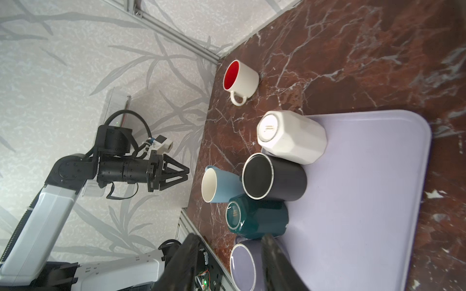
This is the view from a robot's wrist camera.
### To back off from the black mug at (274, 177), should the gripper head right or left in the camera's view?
left

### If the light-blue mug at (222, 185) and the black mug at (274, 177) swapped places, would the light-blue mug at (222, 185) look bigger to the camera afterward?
yes

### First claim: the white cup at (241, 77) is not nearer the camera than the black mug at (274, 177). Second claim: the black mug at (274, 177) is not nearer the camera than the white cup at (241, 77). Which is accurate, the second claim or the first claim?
the first claim

